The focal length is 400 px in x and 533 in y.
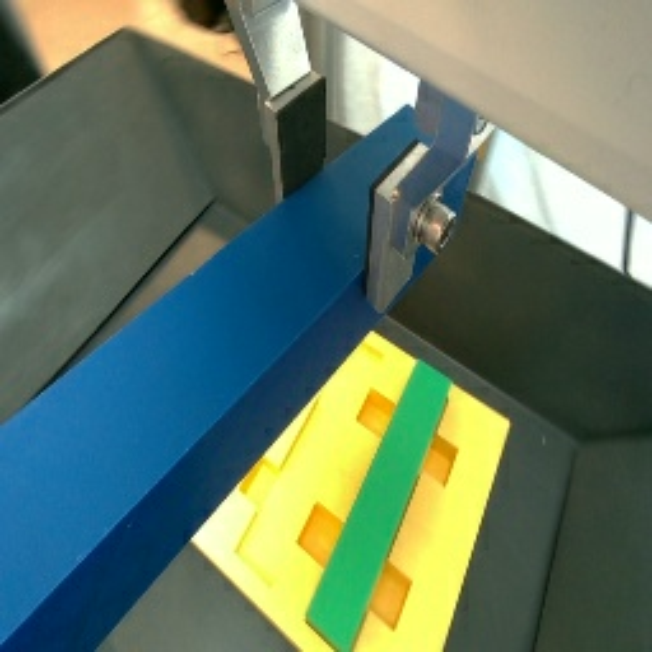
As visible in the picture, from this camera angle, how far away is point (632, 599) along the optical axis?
31.8cm

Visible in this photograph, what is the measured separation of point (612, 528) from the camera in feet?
1.171

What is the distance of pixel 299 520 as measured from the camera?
35.2 cm

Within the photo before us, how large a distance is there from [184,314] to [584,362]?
16.00 inches

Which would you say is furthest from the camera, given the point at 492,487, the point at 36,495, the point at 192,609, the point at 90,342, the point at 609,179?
the point at 90,342

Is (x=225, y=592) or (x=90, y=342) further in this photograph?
(x=90, y=342)

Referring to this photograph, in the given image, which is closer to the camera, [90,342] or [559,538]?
[559,538]

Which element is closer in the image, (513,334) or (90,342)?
(513,334)

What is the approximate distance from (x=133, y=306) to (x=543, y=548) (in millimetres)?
514

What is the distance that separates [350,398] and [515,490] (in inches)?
7.41

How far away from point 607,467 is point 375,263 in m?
0.393

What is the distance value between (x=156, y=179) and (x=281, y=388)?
1.629 ft

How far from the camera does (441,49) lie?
0.228 ft

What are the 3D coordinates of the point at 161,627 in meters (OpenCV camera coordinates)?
(-0.142, 0.206, 0.357)

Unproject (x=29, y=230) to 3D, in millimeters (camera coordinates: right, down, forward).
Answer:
(-338, -83, 460)

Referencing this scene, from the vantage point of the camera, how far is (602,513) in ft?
1.215

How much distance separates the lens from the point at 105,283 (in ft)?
1.653

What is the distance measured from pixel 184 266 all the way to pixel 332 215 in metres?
0.437

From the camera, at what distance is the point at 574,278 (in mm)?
364

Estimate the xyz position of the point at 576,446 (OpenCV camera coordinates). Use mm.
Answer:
(284, 100, 433)

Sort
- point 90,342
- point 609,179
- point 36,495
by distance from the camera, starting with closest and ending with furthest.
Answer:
point 609,179
point 36,495
point 90,342

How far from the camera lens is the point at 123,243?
52.0cm

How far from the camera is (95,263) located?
0.499 meters
